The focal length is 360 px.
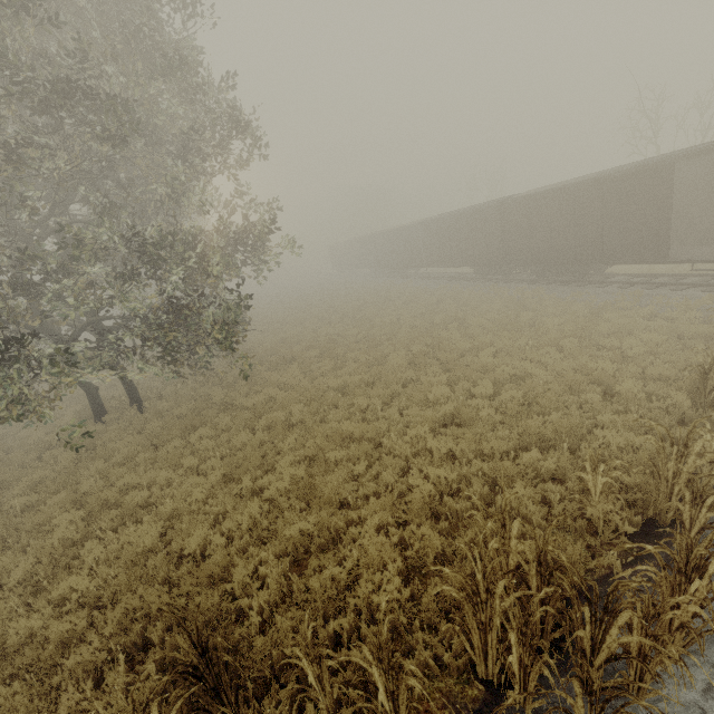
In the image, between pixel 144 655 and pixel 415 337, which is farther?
pixel 415 337

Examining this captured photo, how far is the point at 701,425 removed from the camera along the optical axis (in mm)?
7223

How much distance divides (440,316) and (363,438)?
11.0m

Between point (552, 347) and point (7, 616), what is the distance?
13.8 meters

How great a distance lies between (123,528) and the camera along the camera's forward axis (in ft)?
24.9

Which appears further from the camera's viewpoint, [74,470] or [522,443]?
[74,470]

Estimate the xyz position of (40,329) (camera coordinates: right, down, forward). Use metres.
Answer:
(-10.85, -0.94, 12.24)

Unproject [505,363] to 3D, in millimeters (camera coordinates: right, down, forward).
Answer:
(4804, 198, 11516)

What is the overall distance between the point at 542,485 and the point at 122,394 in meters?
17.0

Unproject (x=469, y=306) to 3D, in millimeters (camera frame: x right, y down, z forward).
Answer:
(6301, -2853, 20062)

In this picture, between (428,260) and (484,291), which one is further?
(428,260)

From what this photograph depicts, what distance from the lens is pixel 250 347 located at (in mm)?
20719

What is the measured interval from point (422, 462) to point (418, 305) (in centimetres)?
1604

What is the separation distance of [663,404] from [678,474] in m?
3.13

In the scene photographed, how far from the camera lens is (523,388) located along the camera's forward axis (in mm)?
9305

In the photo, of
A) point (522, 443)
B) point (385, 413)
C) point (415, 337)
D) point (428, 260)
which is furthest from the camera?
point (428, 260)

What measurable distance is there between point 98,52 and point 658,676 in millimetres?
15944

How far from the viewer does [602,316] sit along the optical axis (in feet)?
44.9

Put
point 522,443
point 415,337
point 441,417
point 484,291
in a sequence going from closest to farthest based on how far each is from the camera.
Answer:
1. point 522,443
2. point 441,417
3. point 415,337
4. point 484,291

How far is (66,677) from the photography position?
15.1 ft

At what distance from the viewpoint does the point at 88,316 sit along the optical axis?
41.3 feet

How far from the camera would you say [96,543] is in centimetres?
712
